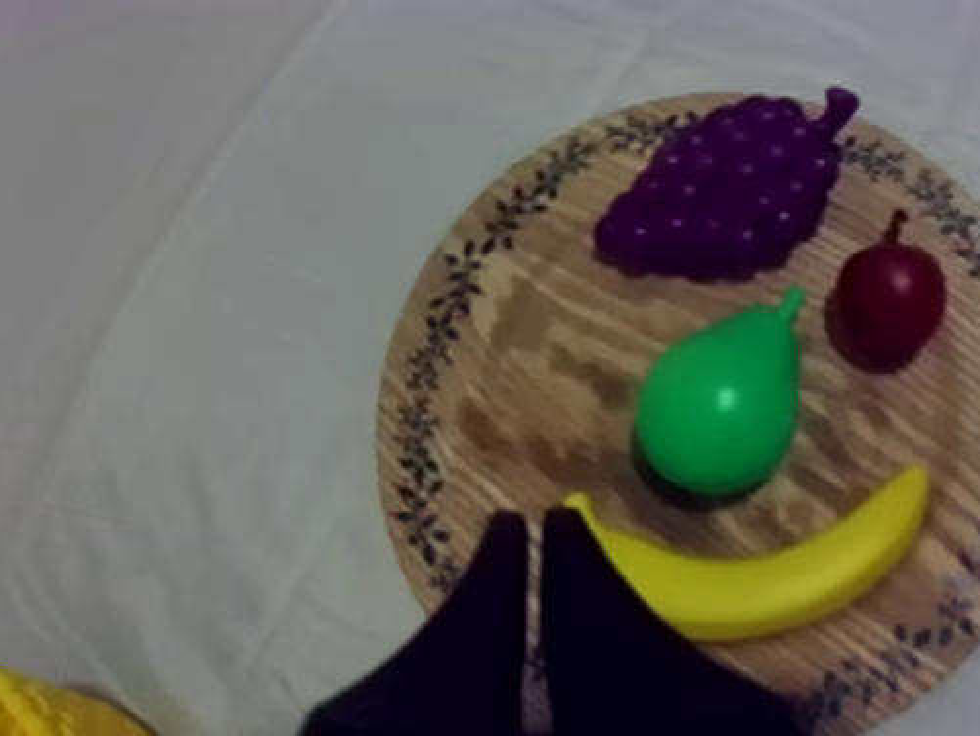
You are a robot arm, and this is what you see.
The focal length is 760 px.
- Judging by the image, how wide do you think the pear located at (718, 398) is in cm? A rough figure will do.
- 6 centimetres
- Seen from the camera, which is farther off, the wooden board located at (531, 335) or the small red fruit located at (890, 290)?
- the wooden board
